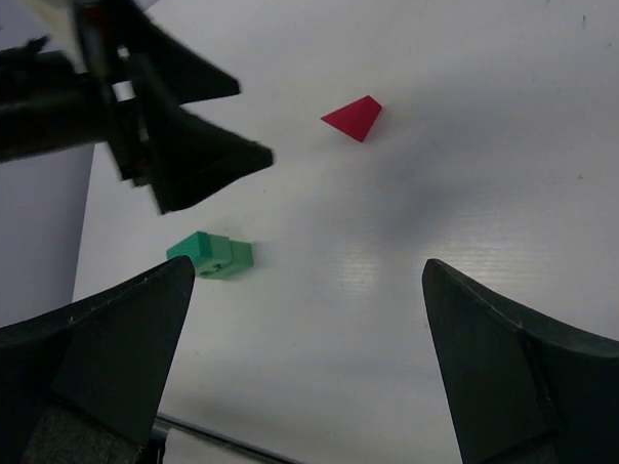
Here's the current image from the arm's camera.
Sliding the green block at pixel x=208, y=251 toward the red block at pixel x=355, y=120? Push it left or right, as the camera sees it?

right

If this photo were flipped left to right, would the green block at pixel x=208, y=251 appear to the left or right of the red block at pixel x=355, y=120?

right

